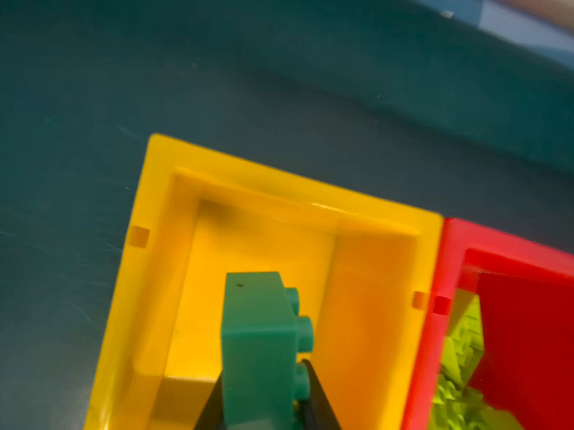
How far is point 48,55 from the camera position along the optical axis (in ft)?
0.466

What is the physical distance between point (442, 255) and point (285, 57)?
6.03 inches

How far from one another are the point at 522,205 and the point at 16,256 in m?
0.371

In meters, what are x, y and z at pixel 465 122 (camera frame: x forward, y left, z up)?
(0.207, -0.137, 0.067)

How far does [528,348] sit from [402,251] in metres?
0.123

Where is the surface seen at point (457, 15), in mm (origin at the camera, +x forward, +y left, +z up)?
(205, -126, 140)

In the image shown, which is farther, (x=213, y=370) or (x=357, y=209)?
(x=213, y=370)

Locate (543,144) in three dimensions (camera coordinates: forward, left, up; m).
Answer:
(0.222, -0.206, 0.053)

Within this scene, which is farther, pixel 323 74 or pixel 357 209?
pixel 323 74

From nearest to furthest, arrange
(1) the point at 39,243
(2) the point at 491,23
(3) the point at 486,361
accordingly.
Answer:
1. (1) the point at 39,243
2. (3) the point at 486,361
3. (2) the point at 491,23

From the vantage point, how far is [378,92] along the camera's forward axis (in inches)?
7.54

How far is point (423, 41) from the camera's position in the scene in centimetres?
20.0

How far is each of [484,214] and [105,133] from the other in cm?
28.5

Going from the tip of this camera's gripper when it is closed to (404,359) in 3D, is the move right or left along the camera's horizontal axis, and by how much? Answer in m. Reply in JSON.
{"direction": "right", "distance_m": 0.058}

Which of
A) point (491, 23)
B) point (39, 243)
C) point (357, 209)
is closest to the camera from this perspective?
point (357, 209)

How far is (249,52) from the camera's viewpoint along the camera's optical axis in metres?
0.170

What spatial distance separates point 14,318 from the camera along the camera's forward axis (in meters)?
0.132

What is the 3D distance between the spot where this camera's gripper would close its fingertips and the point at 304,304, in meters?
0.082

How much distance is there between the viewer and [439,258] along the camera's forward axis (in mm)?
106

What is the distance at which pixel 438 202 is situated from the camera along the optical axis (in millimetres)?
200

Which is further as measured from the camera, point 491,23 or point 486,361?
point 491,23

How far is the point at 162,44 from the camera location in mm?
158

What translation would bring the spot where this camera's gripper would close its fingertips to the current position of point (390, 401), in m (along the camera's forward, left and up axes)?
(0.008, -0.052, -0.015)

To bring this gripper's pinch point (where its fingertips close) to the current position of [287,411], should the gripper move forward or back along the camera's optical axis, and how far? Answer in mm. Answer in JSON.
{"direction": "back", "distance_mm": 27}

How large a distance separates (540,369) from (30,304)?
311 mm

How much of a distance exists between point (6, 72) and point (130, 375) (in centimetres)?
18.9

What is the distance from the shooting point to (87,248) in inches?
5.63
